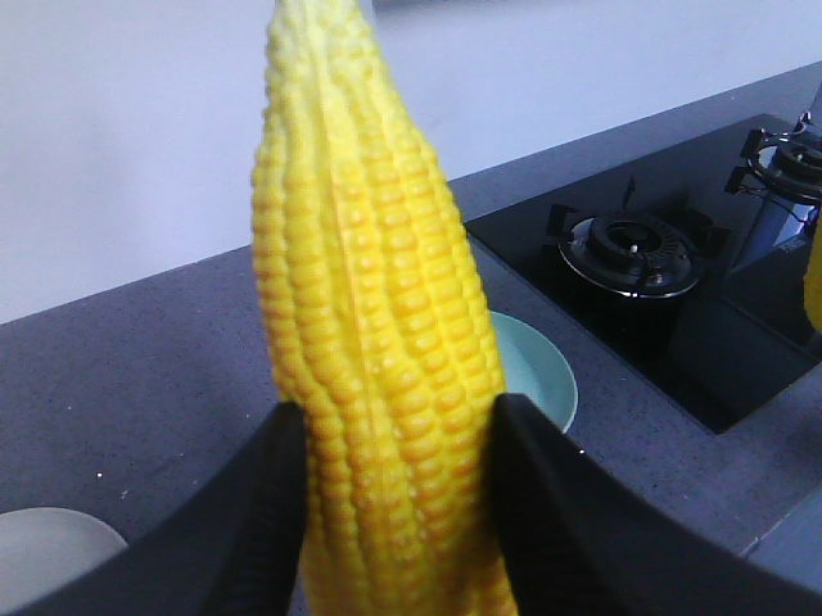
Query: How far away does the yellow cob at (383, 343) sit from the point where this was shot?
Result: Maybe 0.107 meters.
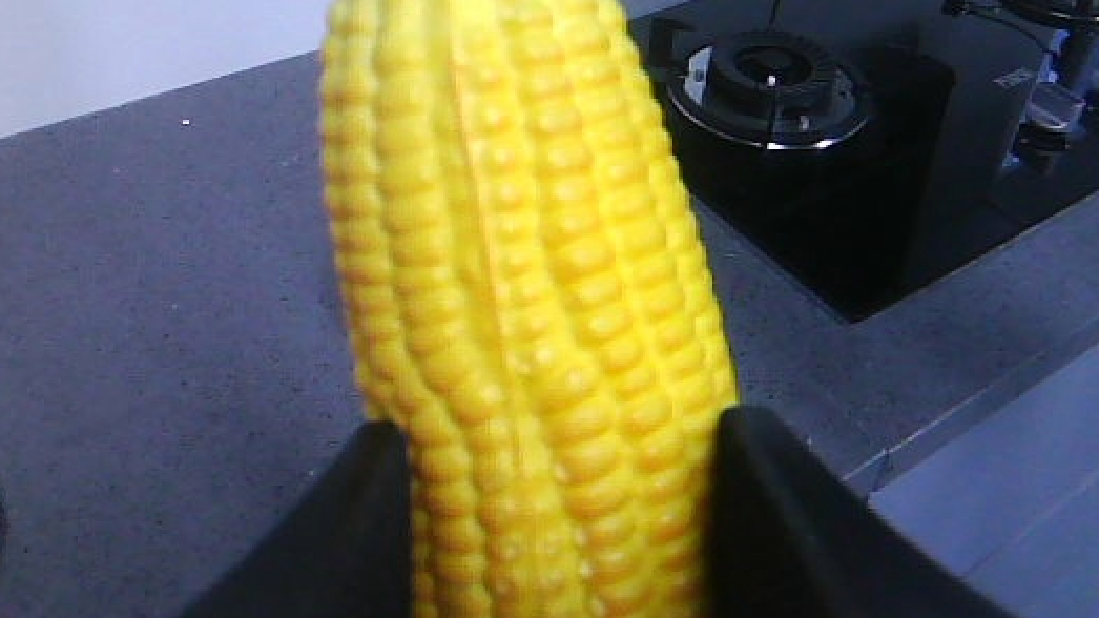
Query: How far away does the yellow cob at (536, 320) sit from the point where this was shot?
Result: Maybe 0.107 meters.
